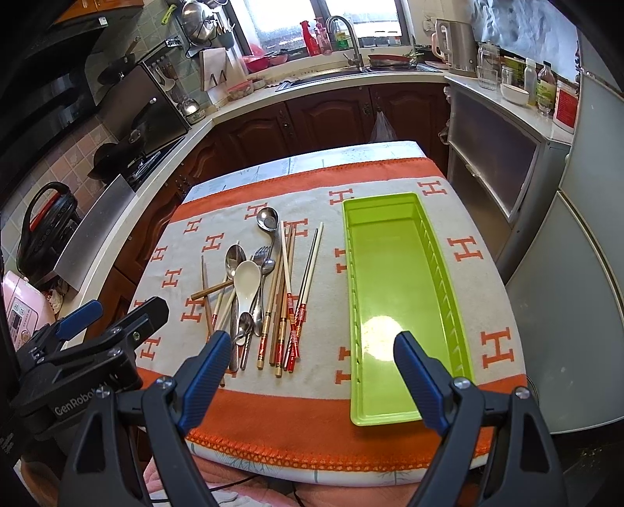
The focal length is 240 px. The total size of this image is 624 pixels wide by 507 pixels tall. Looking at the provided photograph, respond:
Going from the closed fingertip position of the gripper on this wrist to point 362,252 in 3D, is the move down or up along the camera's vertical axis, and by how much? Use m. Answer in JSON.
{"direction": "up", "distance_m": 0.060}

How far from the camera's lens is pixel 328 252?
1.169 ft

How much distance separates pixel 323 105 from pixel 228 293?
2.960 ft

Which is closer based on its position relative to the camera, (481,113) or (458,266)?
(458,266)

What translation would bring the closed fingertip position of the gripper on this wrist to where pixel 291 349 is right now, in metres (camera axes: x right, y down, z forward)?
(-0.027, 0.061, 0.148)

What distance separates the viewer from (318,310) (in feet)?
0.997

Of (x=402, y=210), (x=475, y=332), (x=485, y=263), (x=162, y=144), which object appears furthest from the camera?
(x=162, y=144)

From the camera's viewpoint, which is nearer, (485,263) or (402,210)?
(485,263)

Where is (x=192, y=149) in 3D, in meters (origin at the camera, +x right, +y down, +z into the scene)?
(-0.468, -0.466, 0.762)

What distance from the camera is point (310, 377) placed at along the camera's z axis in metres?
0.255

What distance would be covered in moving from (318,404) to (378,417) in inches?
2.74

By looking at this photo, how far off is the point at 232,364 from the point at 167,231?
0.430 metres

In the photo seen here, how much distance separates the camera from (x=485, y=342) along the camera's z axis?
0.713ft

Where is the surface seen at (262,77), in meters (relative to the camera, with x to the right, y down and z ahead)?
(-0.307, -1.177, 1.092)

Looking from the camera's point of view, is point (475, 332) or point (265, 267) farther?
point (265, 267)

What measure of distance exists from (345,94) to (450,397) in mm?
1075

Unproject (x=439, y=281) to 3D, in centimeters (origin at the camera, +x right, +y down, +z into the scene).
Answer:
(15.3, 1.5, 25.8)

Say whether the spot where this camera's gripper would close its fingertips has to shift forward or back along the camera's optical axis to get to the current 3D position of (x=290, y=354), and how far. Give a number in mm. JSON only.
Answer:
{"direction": "forward", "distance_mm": 144}

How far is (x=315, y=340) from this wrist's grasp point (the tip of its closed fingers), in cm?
16.0

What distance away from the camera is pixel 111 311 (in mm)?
421

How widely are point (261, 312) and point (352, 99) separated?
0.955 m

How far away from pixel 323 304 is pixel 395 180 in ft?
0.939

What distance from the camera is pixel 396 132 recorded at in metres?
0.921

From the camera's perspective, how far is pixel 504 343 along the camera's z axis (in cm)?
20.7

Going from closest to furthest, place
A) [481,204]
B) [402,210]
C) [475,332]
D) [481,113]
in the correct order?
[475,332] < [402,210] < [481,113] < [481,204]

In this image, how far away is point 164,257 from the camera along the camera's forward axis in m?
0.468

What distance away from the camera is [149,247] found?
57.5 cm
